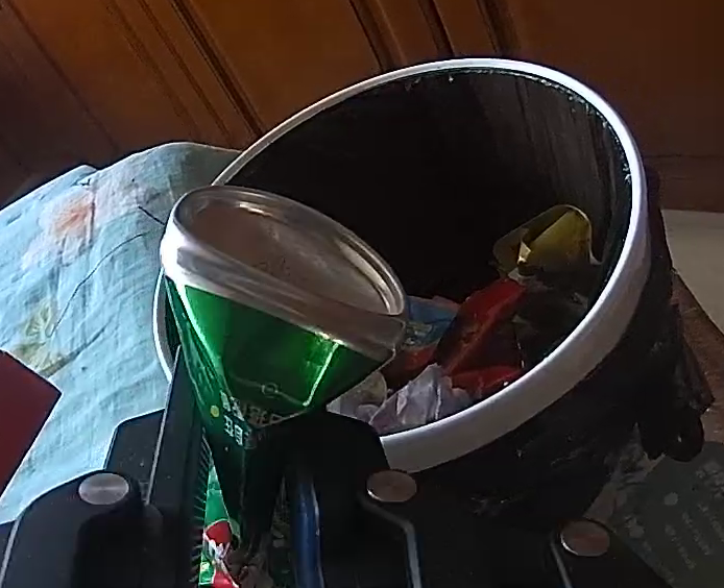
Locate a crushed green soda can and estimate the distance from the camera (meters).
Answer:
[276, 349], 0.085 meters

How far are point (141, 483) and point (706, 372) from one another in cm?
47.2

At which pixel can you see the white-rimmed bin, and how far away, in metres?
[558, 381], 0.174 metres

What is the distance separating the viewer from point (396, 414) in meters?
0.243

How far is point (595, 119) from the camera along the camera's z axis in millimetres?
233

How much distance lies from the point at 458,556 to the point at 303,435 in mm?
33

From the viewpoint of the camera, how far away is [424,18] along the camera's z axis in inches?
26.59

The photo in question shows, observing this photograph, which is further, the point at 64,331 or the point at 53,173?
the point at 53,173

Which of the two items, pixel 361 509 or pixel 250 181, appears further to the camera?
pixel 250 181

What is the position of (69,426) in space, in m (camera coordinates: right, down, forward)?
(-0.125, 0.062, 0.257)

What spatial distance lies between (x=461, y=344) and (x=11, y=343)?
24.1 centimetres

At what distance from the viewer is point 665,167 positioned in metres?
0.693

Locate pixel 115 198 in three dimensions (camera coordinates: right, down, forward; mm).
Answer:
(-156, -59, 383)

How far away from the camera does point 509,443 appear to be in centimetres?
17.9

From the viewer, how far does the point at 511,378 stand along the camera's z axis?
26.2cm

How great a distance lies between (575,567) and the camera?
2.90 inches

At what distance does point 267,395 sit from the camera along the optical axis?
0.089 metres

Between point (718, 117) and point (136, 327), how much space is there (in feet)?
2.034

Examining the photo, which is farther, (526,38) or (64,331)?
(526,38)
